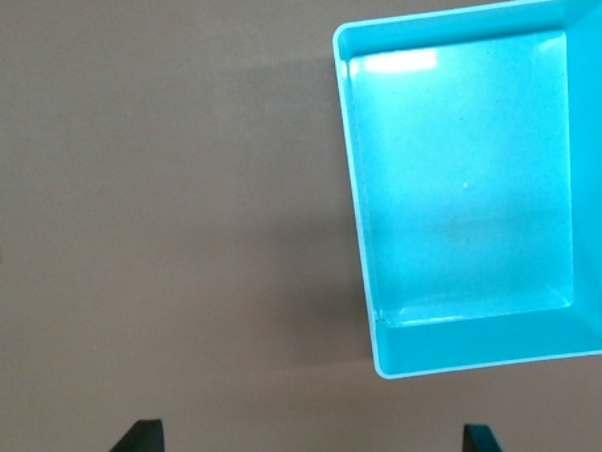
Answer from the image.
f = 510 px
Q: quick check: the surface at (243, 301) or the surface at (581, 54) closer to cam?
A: the surface at (581, 54)
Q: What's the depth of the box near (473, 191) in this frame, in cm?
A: 52.5 centimetres
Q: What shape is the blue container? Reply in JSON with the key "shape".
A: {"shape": "rectangular"}
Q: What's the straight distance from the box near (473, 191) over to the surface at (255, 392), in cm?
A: 34.1 centimetres
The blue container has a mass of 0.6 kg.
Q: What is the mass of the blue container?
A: 0.6 kg
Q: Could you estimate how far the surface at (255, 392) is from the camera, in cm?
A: 60.1 centimetres
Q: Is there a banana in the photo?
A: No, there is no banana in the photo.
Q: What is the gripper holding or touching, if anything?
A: The gripper isn't holding anything.
